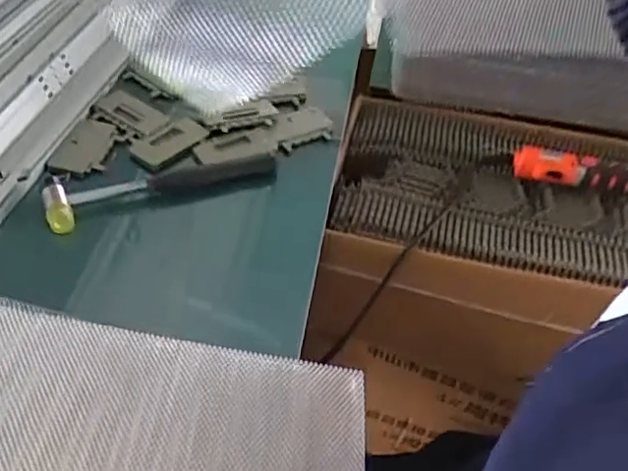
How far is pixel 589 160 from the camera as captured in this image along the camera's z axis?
71.5cm

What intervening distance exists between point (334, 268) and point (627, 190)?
344 millimetres

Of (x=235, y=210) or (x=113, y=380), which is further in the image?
(x=235, y=210)

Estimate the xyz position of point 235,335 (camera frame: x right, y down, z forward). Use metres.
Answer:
(-0.144, 0.181, 1.042)

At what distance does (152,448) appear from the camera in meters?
0.440

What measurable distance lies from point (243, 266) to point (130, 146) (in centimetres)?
37.3

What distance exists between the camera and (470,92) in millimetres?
769

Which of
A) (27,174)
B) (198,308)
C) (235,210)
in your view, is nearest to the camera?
(27,174)

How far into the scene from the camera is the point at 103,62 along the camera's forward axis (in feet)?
2.209

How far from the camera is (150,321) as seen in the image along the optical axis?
100.4 centimetres

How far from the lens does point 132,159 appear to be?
0.624m

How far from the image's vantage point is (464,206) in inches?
27.41

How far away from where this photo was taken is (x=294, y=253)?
0.963 metres

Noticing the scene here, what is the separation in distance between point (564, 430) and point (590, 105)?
61.8 centimetres

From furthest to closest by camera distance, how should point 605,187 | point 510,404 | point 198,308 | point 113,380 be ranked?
point 198,308 → point 510,404 → point 605,187 → point 113,380

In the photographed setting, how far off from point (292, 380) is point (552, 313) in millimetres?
301

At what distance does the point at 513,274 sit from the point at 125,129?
1.437ft

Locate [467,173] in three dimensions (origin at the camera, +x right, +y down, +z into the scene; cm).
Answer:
(17.5, -6.8, 74.0)

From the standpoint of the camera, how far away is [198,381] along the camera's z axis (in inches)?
18.31

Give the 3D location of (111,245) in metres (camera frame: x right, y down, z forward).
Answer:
(-0.316, 0.018, 0.903)

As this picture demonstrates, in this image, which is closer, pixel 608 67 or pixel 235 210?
pixel 608 67

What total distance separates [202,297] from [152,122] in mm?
400

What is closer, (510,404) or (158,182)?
(158,182)
